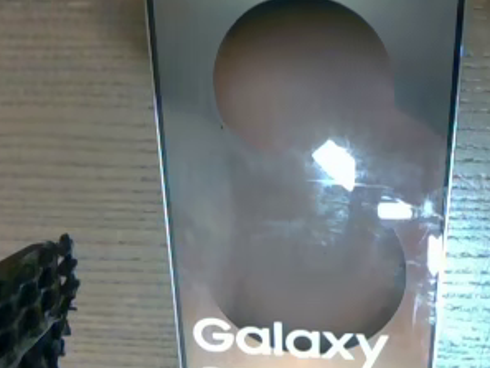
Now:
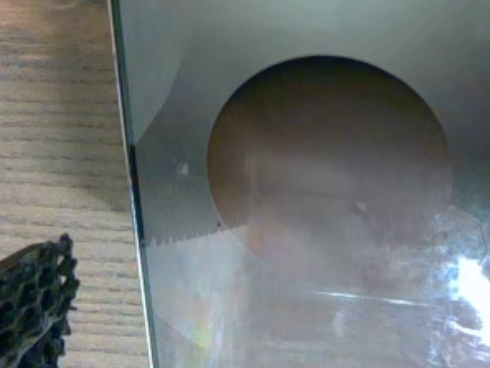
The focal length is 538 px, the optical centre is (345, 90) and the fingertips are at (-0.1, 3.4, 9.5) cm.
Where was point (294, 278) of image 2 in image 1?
[280, 172]
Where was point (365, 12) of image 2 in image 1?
out of view
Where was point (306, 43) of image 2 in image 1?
out of view
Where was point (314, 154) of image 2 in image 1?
[294, 72]
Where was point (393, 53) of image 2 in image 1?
out of view
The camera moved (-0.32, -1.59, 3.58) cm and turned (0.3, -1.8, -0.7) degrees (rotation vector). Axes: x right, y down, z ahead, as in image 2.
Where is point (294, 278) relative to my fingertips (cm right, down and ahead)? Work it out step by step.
In image 1: (280, 172)
Lens distortion: small
Corrected for the turn = (280, 172) rotated by (-0.3, 1.8, 0.7) degrees = (296, 174)
Disparity in y = 174 - 278 = -104 px
Pixels from centre = 174 - 90 = 84 px
Depth = (focal length * move down - pixels from centre * move ahead) / disparity = (538 * (-1.59) - 84 * 3.58) / (-104) = (-855.42 - 300.72) / (-104) = -1156.14 / (-104) = 11.1 cm
Right of the camera = (x - centre x) * depth / focal length = (294 - 345) * 11.1 / 538 = -1.1 cm
Down from the camera = (y - centre y) * depth / focal length = (278 - 90) * 11.1 / 538 = 3.9 cm
From the fingertips = (right, down, depth) - fingertips = (-1.1, 3.9, 11.1) - (-0.1, 3.4, 9.5) = (-1.0, 0.5, 1.6) cm
Between the fingers? maybe
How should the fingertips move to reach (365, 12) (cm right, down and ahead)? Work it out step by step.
In image 1: out of view, so can't triangulate
Estimated depth: about 8.9 cm
Right of the camera = (x - centre x) * depth / focal length = (365 - 345) * 8.9 / 538 = 0.3 cm
Down from the camera = (y - centre y) * depth / focal length = (12 - 90) * 8.9 / 538 = -1.3 cm
From the fingertips = (right, down, depth) - fingertips = (0.3, -1.3, 8.9) - (-0.1, 3.4, 9.5) = (0.4, -4.7, -0.6) cm
Between the fingers? no
